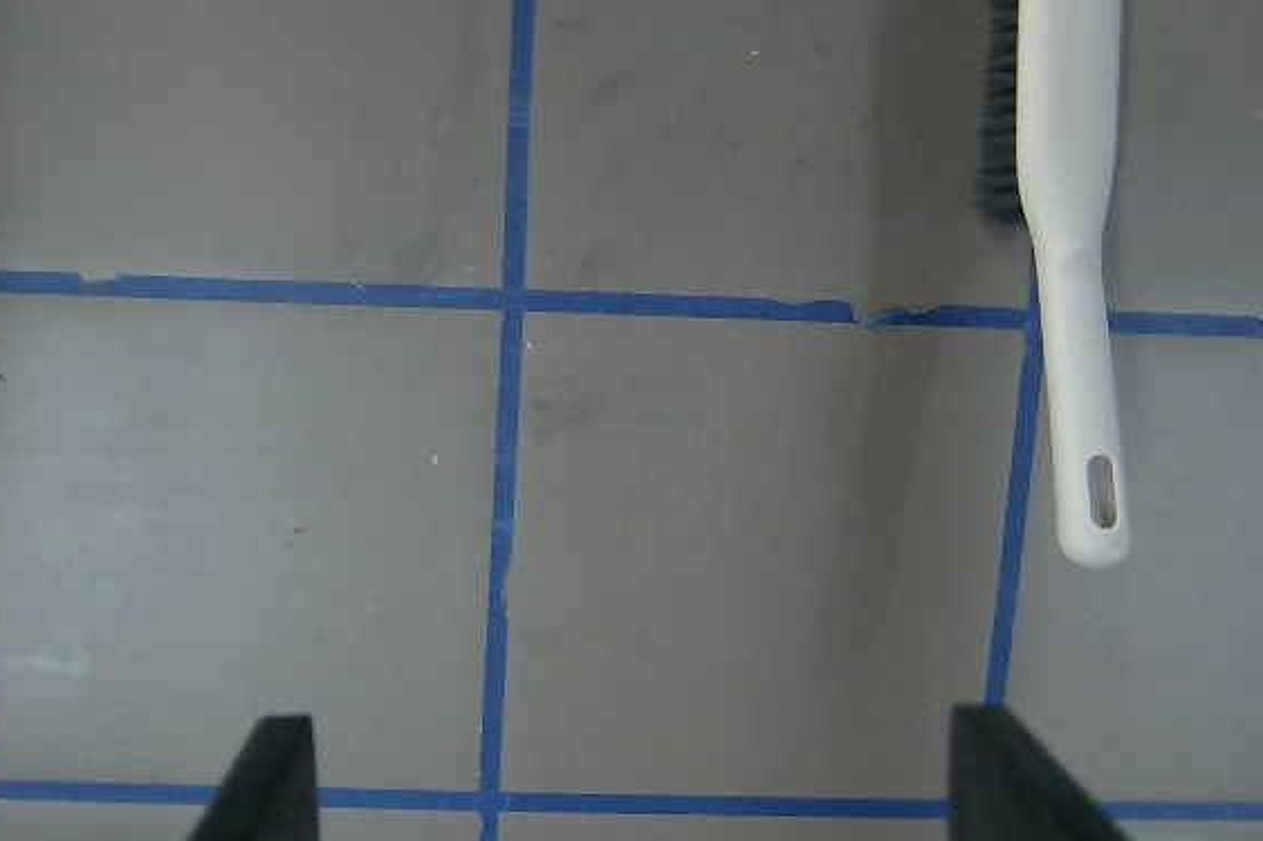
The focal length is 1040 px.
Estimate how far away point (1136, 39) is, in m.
0.453
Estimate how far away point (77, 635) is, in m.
0.477
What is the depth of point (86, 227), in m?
0.452
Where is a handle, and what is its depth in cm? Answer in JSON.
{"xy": [1091, 501], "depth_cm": 41.4}
